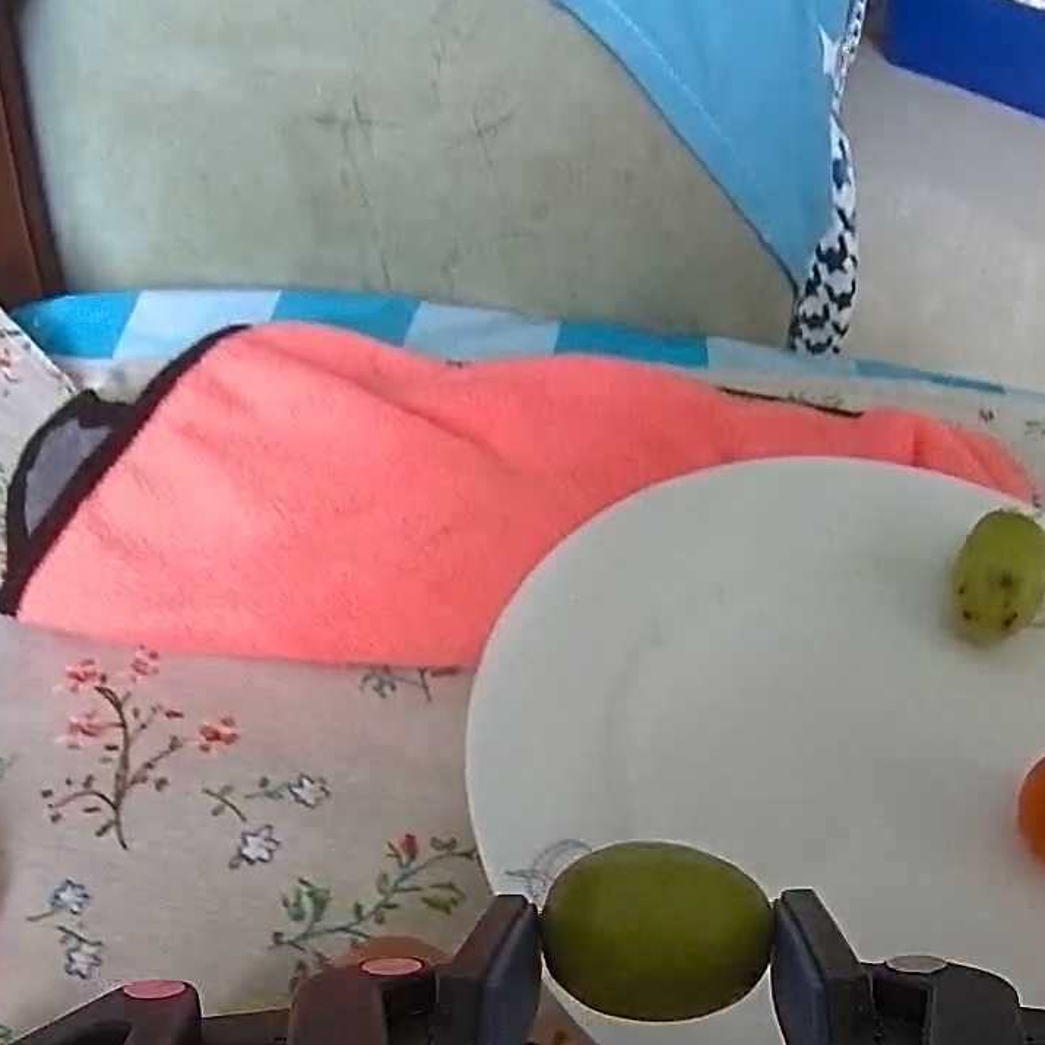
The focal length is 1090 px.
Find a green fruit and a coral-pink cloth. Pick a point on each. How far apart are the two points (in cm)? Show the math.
Green fruit: at (649, 928), depth ≈ 14.2 cm
Coral-pink cloth: at (325, 494), depth ≈ 27.7 cm
Difference in the image plane ≈ 11.8 cm
Depth difference = 27.7 - 14.2 = 13.5 cm
Straight-line distance = √(difference in the image plane² + depth difference²) = √(11.8² + 13.5²) = 17.9 cm
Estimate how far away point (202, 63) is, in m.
0.340
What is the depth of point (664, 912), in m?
0.143
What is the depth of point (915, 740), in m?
0.267
